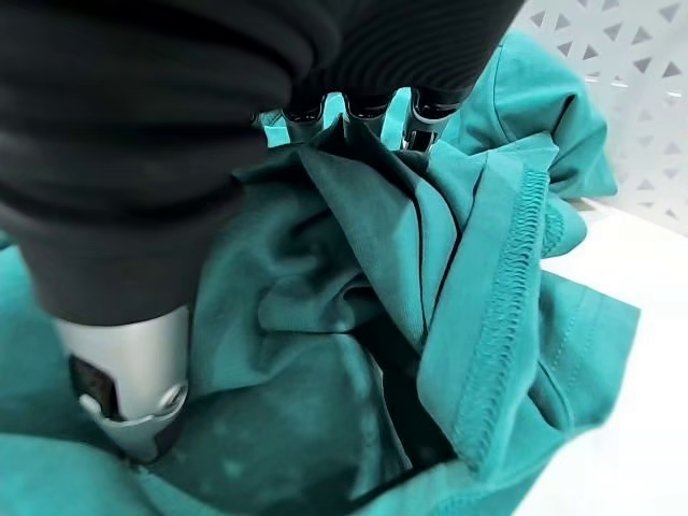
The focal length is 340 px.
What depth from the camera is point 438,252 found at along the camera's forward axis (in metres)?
0.102

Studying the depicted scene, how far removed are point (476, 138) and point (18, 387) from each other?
0.222 meters

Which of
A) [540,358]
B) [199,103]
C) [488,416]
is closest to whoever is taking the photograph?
[199,103]

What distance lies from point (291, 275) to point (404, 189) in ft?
0.150

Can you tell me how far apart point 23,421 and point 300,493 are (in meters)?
0.079

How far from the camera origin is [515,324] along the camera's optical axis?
0.090m

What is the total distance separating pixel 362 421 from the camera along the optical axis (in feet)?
0.346

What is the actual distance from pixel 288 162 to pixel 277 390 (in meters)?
0.073

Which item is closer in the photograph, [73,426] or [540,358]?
[73,426]

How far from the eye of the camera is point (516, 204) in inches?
4.03

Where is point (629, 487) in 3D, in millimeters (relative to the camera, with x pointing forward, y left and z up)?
(123, -112, -79)

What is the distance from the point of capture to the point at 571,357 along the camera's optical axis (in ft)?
0.374

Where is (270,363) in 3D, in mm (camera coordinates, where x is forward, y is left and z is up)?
(108, 18, -29)

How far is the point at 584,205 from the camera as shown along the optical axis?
203mm

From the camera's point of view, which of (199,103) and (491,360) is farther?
(491,360)

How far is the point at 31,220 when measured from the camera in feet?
0.150

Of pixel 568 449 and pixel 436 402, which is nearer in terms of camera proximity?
pixel 436 402

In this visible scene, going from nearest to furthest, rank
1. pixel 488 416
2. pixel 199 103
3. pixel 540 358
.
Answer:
pixel 199 103 < pixel 488 416 < pixel 540 358

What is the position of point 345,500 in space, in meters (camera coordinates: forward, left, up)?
(0.100, -0.005, -0.067)

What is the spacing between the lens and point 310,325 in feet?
0.359

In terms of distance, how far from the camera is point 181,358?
0.078m

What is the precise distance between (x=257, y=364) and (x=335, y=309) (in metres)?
0.031

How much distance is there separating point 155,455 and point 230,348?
3.3cm
